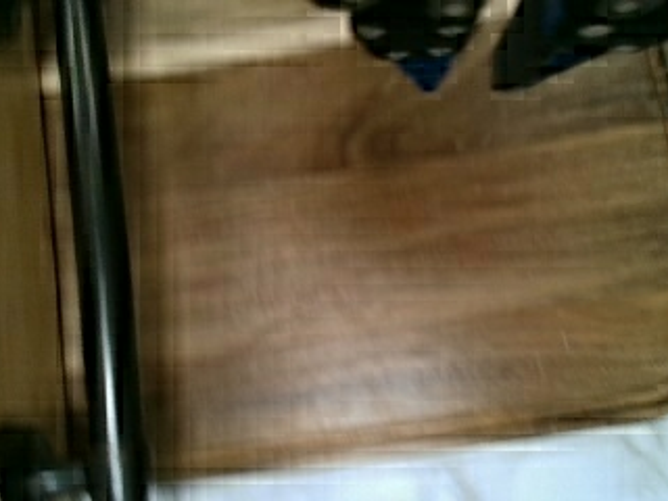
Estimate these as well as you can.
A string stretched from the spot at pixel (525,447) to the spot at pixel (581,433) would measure 0.029 m.
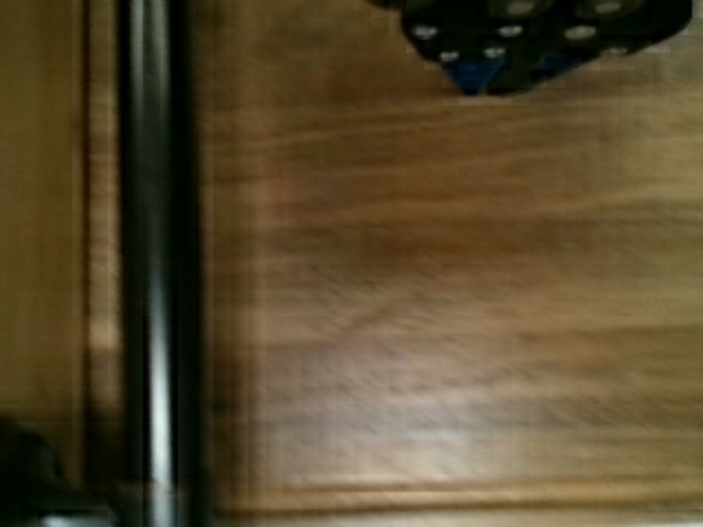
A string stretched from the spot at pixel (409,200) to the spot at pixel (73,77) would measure 0.133 m.
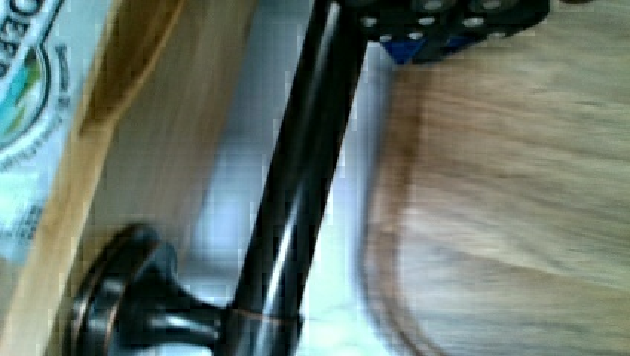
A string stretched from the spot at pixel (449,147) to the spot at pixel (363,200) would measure 0.049 m.
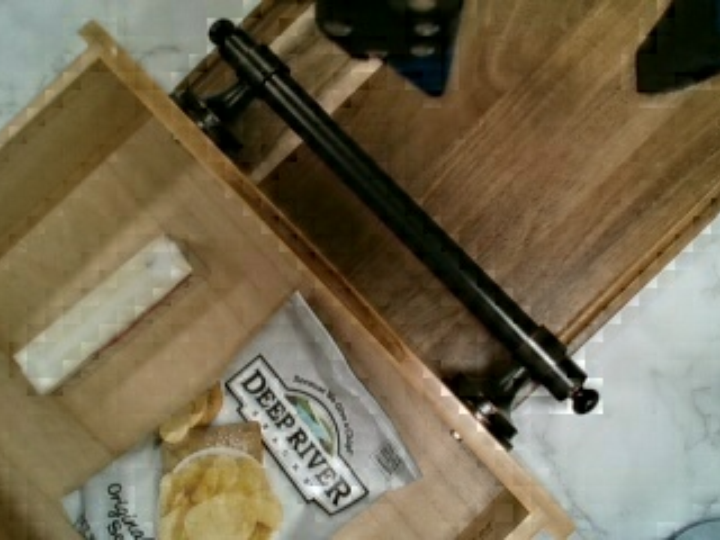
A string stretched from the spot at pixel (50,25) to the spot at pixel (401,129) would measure 0.268 m.
